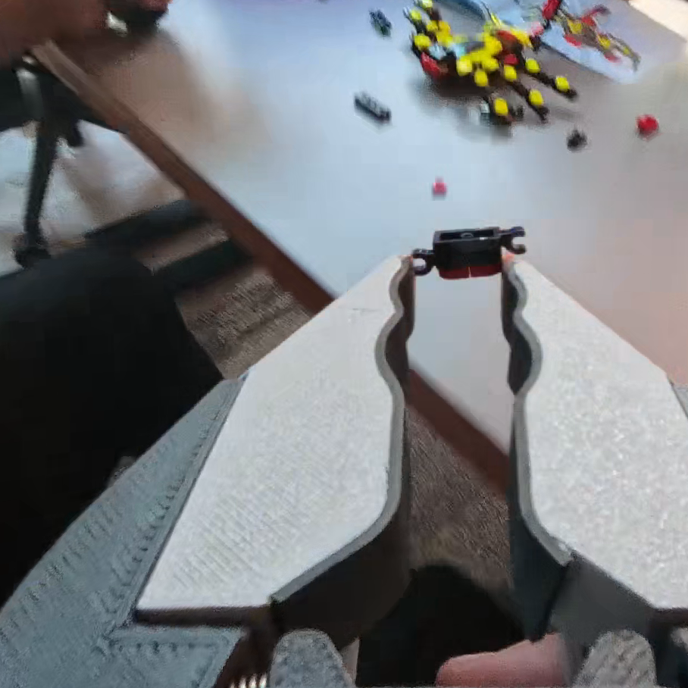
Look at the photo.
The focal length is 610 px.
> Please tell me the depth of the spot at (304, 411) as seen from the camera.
9.2 cm
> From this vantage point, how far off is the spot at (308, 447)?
8.6 cm
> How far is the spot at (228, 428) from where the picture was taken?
9.1 cm
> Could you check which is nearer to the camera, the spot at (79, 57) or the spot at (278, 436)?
The spot at (278, 436)
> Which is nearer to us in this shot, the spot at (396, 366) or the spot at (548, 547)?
The spot at (548, 547)
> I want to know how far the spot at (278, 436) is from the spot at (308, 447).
0.5 cm
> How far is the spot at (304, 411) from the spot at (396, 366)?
2.3 cm
